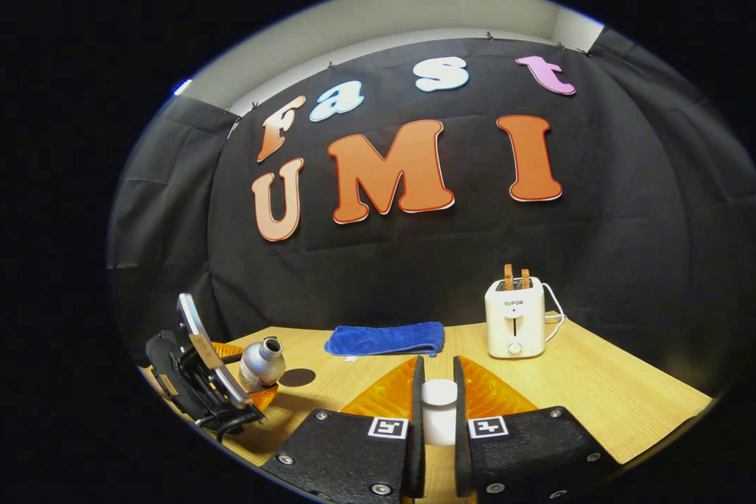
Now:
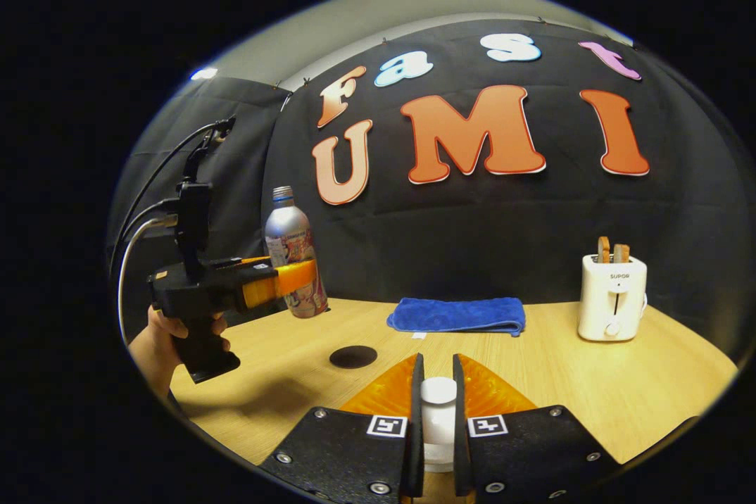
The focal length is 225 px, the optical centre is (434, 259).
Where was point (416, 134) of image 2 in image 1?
[340, 175]
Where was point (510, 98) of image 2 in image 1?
[426, 135]
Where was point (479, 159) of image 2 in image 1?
[394, 199]
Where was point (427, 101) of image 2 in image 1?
[351, 141]
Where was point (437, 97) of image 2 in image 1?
[360, 136]
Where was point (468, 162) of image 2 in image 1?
[384, 202]
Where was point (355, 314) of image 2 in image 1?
[297, 341]
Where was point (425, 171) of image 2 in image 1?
[347, 211]
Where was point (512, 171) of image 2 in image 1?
[423, 209]
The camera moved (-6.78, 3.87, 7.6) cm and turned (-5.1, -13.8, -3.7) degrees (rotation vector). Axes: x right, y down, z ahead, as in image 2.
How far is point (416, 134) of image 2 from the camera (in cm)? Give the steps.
Match in image 1: (340, 175)
Lens distortion: too large to triangulate
Depth by eye ≈ 54.8 cm
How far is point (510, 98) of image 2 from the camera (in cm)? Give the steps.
Match in image 1: (426, 135)
Lens distortion: too large to triangulate
Depth by eye ≈ 43.8 cm
